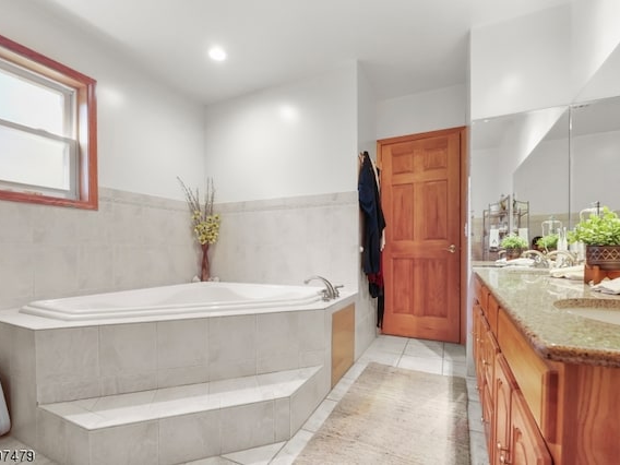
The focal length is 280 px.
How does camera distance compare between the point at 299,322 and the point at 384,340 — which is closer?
the point at 299,322

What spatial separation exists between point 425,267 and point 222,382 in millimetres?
2146

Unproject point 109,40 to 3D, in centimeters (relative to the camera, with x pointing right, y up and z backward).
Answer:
(-155, 149, -226)

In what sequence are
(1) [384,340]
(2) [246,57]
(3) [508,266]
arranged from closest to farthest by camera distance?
(3) [508,266]
(2) [246,57]
(1) [384,340]

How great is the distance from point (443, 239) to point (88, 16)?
3.35 m

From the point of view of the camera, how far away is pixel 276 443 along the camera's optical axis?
1.43 metres

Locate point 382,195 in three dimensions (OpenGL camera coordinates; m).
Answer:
(0.81, 0.40, -3.04)

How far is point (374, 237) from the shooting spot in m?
2.48

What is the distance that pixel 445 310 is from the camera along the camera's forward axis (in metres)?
2.73

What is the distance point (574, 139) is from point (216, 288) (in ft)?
9.64

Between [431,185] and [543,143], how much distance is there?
3.54 ft

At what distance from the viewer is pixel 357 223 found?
245cm

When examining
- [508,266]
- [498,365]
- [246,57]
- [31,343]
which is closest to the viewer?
[498,365]

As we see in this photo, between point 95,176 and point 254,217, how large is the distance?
51.7 inches

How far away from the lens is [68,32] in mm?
2099

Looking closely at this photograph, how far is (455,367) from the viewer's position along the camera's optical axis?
7.14ft

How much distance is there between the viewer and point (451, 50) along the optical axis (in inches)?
87.7

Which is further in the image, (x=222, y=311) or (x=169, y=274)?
(x=169, y=274)

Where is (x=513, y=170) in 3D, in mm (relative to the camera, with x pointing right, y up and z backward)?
(1456, 440, -1911)

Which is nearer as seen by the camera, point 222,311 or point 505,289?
point 505,289

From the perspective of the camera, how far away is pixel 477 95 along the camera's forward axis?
197 centimetres

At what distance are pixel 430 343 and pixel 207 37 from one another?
332cm

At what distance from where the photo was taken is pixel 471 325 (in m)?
2.08
